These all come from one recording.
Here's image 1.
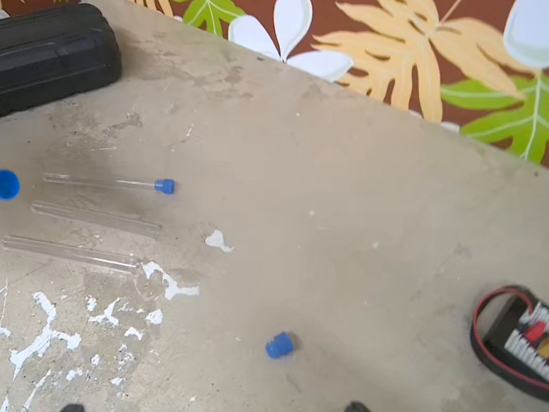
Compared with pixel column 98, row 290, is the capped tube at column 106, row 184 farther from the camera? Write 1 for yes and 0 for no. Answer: 1
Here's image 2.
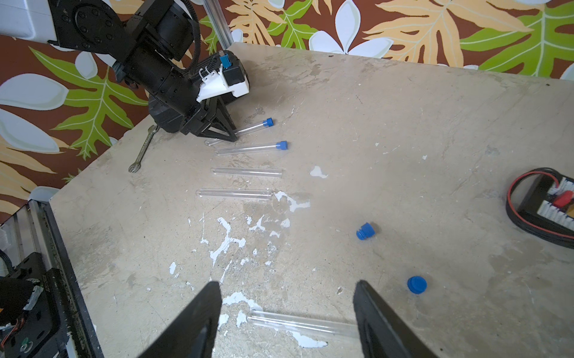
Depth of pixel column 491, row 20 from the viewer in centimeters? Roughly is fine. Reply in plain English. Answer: 34 centimetres.
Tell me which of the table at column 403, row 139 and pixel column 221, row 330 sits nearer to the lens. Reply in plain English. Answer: Pixel column 221, row 330, it seems.
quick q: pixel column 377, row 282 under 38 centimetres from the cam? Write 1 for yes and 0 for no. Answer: 1
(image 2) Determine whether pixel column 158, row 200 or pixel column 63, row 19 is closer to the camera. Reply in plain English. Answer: The closer one is pixel column 63, row 19.
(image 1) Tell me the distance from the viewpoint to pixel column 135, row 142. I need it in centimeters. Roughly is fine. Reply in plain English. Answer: It's about 44 centimetres away.
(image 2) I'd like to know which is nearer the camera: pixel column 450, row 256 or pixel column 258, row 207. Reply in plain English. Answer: Pixel column 450, row 256 is the nearer one.
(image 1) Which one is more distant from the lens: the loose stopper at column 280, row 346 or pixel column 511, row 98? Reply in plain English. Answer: That's pixel column 511, row 98.
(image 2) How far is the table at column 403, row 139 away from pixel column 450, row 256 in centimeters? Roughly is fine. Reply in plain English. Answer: Looks like 18 centimetres.
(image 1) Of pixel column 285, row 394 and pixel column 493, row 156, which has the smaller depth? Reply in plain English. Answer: I'd say pixel column 285, row 394.
